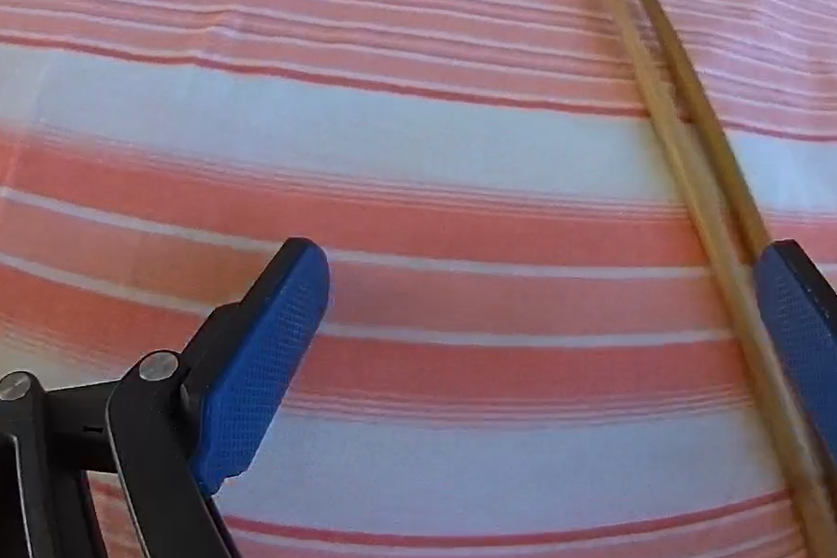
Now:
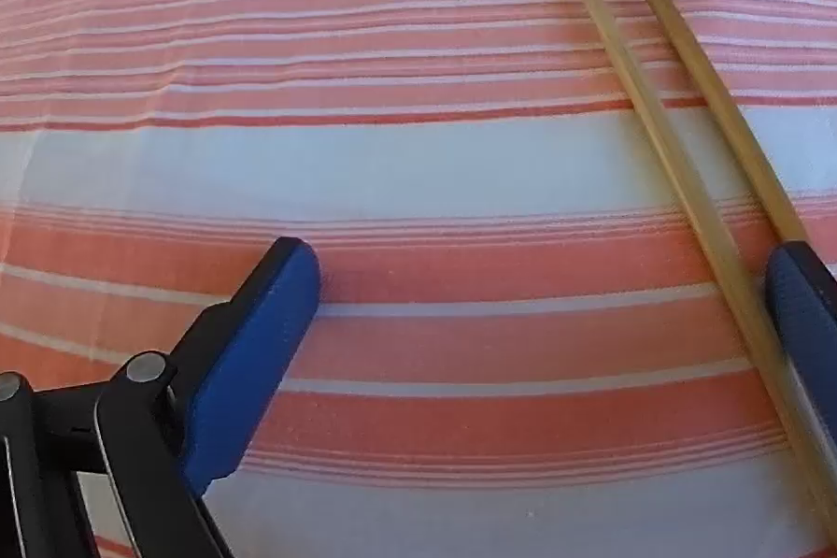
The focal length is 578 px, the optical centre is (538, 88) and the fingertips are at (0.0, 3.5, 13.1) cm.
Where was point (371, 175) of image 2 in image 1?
[421, 143]
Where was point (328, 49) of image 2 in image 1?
[378, 19]
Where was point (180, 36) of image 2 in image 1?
out of view
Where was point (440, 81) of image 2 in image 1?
[483, 68]
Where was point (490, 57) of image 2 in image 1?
[526, 53]
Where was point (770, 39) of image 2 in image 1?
[749, 77]
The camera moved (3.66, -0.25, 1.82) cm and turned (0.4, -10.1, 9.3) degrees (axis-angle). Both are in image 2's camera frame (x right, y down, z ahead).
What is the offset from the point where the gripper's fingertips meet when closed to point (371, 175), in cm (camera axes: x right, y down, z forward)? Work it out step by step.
In image 1: (421, 143)
Lens distortion: small
With the camera's turn undone = (421, 143) rotated by (-0.4, 10.1, -9.3) degrees = (534, 156)
Parallax in x = 534 - 371 = 163 px
Pixels from centre = 534 - 538 = -4 px
Depth = (focal length * move right - pixels from centre * move ahead) / parallax = (578 * 3.66 - (-4) * 1.82) / 163 = (2115.48 - (-7.28)) / 163 = 2122.76 / 163 = 13.0 cm
Right of the camera ~ -4.0 cm
Down from the camera ~ 2.1 cm
Offset = (right, down, depth) - fingertips = (-4.0, 2.1, 13.0) - (0.0, 3.5, 13.1) = (-4.0, -1.4, -0.1) cm
Between the fingers? maybe
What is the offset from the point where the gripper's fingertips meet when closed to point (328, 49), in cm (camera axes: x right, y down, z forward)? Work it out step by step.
In image 1: (378, 19)
Lens distortion: small
With the camera's turn undone = (378, 19) rotated by (-0.4, 10.1, -9.3) degrees = (475, 43)
Parallax in x = 475 - 328 = 147 px
Pixels from centre = 475 - 538 = -63 px
Depth = (focal length * move right - pixels from centre * move ahead) / parallax = (578 * 3.66 - (-63) * 1.82) / 147 = (2115.48 - (-114.66)) / 147 = 2230.14 / 147 = 15.2 cm
Right of the camera ~ -5.8 cm
Down from the camera ~ -1.1 cm
Offset = (right, down, depth) - fingertips = (-5.8, -1.1, 15.2) - (0.0, 3.5, 13.1) = (-5.8, -4.6, 2.1) cm
Between the fingers? no
